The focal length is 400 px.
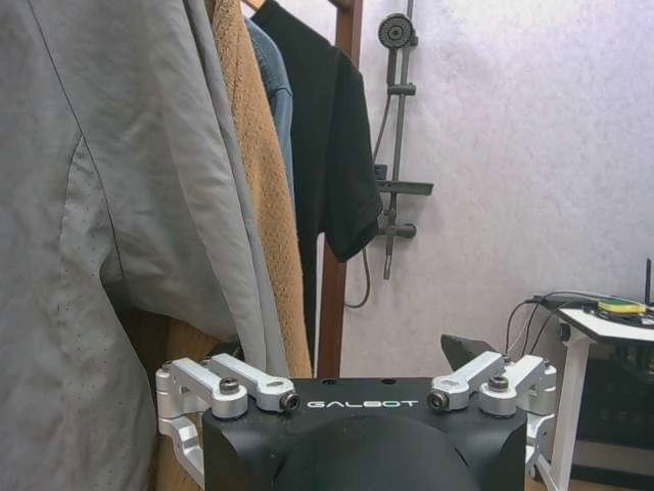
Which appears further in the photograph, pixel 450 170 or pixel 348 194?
pixel 450 170

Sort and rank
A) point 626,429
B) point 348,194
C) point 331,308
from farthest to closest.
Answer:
point 626,429, point 331,308, point 348,194

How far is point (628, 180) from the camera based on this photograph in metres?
1.46

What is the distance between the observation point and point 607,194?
4.828 ft

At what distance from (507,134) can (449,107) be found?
0.24m

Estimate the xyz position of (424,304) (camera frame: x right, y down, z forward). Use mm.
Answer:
(384, 212, 1615)

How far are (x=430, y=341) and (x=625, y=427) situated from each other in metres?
0.69

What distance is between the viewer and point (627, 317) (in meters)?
1.18

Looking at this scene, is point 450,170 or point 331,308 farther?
point 450,170

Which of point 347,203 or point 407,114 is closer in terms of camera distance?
point 347,203

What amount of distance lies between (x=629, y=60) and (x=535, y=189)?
53.6 centimetres

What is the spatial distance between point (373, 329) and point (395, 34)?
43.27 inches

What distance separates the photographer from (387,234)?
150.4 centimetres

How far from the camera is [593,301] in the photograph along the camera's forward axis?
1295 millimetres

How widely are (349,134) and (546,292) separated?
1415mm

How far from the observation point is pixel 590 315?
1.23 meters

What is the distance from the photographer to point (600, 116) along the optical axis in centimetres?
144.7

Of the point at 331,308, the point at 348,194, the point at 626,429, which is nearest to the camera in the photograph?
the point at 348,194

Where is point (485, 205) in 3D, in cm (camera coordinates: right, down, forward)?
(60.2, -17.7, 153.9)

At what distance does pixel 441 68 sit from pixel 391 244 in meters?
0.69

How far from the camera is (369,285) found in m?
1.61

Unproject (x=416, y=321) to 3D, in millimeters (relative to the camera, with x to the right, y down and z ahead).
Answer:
(354, 284, 1627)

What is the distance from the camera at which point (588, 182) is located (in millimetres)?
1477
